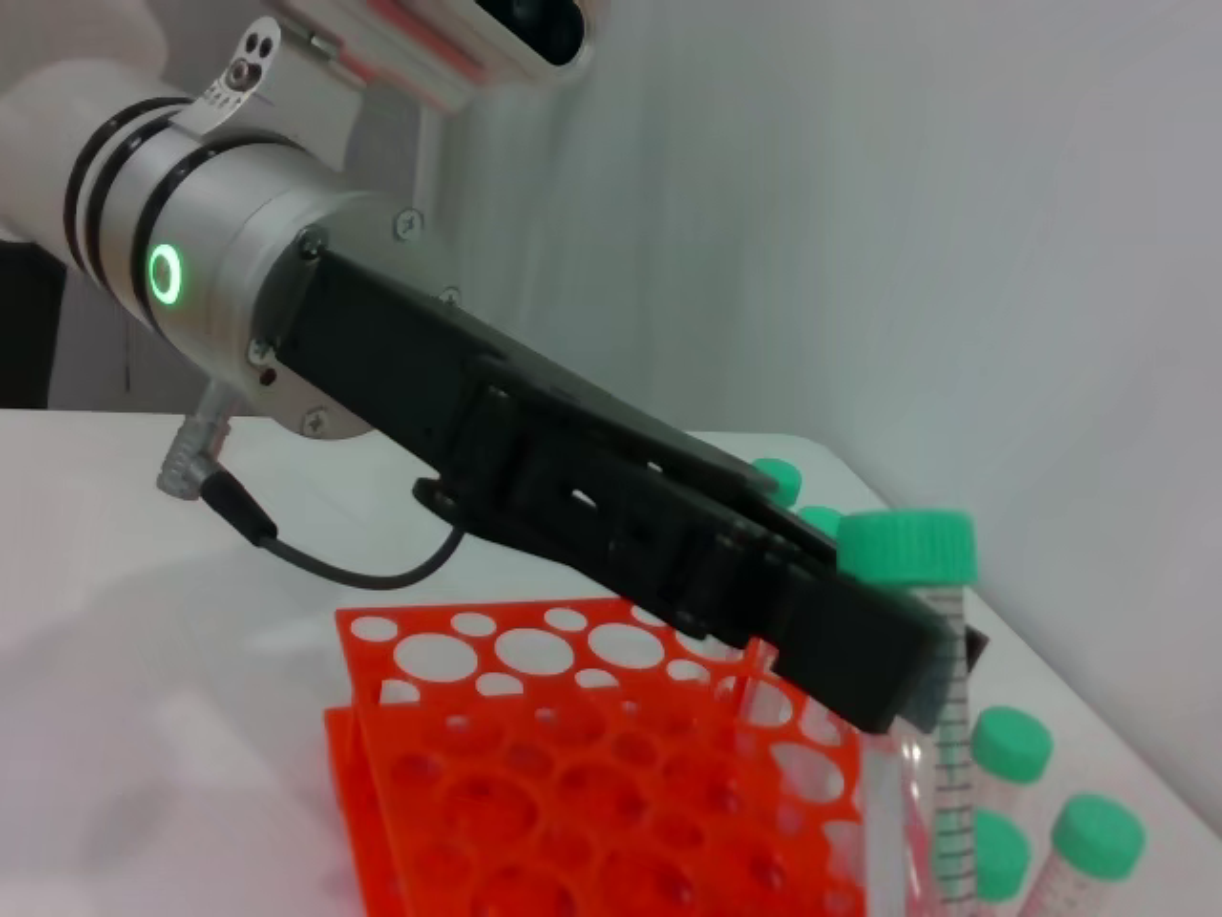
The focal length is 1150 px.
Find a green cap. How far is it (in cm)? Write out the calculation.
Position in the image: (1096, 831)
Endpoints: (1081, 872), (1115, 803)
Size in pixels = √((1115 − 1081)² + (872 − 803)²) = 77 px
True size ≈ 1.9 cm
Depth = focal length × true size / size in pixels = 1150 × 1.9 / 77 = 28.4 cm
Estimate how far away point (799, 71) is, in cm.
78.0
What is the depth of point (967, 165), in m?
0.629
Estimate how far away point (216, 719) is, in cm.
41.0
